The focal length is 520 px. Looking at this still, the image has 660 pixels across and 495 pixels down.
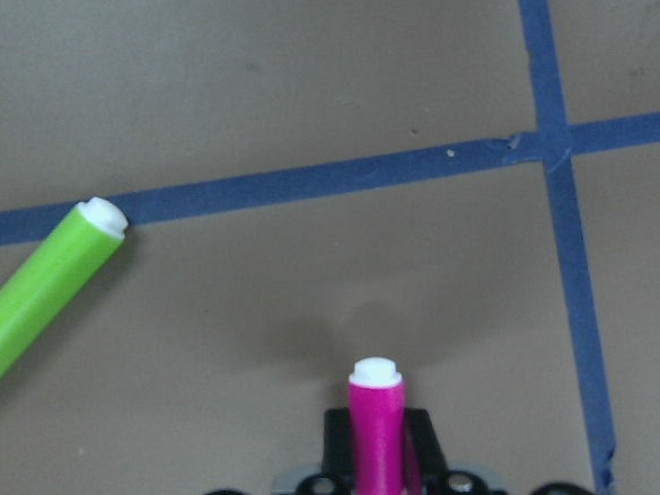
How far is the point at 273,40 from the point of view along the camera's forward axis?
6.39 inches

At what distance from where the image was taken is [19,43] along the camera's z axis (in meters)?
0.16

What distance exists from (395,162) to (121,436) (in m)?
0.12

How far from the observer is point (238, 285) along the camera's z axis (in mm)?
161

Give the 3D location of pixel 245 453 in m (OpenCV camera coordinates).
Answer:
(-0.026, 0.063, 0.160)

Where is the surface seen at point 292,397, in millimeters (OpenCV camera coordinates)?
(-11, 46, 162)

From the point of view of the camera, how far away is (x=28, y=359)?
0.15 meters

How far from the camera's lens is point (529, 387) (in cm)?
16.9

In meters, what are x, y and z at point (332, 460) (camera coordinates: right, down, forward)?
(0.001, 0.052, 0.126)

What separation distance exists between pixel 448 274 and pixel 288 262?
51 mm

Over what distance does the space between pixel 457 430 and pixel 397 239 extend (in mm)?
64

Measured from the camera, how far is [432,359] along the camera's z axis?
16.6cm

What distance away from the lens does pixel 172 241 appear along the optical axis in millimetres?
159

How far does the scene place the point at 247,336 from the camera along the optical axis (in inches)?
6.33

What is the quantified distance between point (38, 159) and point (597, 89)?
17.6 centimetres

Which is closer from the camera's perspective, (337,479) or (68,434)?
(337,479)

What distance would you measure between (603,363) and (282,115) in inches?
5.17

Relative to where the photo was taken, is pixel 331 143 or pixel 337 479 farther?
pixel 331 143

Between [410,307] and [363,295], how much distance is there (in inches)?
0.60

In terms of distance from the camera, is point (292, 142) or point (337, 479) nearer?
point (337, 479)

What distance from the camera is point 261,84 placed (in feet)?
0.53
